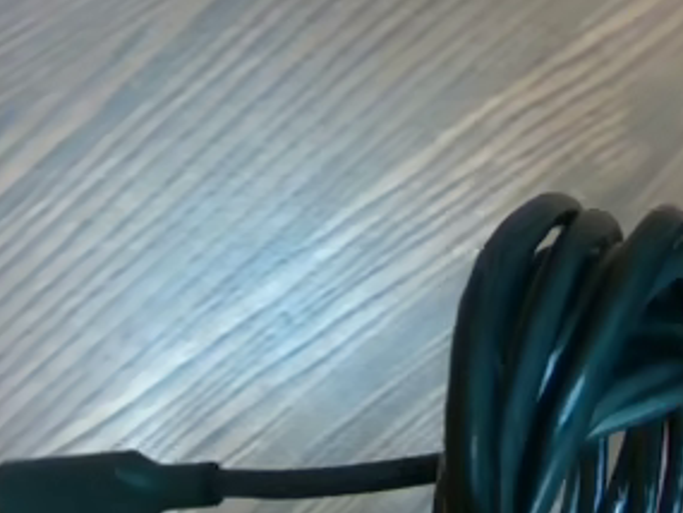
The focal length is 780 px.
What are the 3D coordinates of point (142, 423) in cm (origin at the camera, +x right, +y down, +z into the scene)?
(-8.0, 6.9, 33.6)

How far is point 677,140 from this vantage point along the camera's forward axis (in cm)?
37.7

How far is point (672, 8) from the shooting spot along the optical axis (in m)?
0.393

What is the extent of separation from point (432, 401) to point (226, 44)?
0.186 metres

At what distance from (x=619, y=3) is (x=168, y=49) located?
22.2cm

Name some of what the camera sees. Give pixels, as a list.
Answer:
- cables (554, 418)

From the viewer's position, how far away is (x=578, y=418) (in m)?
0.090

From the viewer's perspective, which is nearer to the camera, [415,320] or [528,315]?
[528,315]

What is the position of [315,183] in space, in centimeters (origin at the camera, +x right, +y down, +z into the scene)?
(-1.0, -3.3, 36.2)

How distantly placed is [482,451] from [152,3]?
33.7cm

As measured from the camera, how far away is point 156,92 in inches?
14.41

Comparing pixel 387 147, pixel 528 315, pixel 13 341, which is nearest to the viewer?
pixel 528 315

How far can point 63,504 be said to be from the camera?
0.136 m

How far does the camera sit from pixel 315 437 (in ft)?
1.110

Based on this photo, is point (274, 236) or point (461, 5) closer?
point (274, 236)

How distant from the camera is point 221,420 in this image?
338mm

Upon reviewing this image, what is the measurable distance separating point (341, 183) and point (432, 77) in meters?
0.069

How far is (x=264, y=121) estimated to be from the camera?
0.367m
